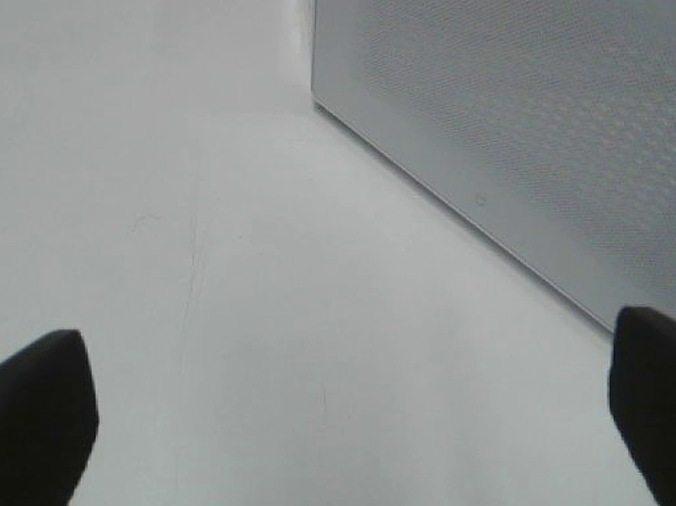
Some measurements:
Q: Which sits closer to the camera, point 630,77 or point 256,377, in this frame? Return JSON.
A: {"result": "point 630,77"}
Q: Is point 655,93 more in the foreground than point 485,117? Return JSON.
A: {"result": true}
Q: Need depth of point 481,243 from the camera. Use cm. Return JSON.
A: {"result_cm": 48.1}
